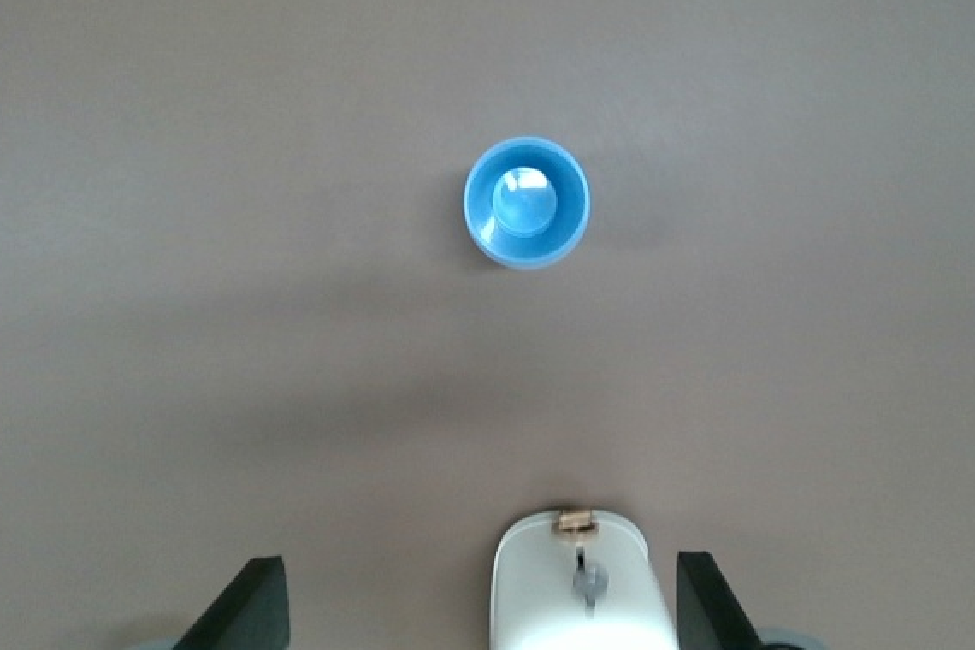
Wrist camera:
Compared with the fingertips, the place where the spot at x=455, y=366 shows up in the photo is higher.
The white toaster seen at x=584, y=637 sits 316 mm from the gripper's fingertips.
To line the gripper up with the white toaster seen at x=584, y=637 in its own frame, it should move 52 mm to the right and 179 mm down.
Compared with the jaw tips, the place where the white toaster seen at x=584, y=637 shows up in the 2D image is lower.
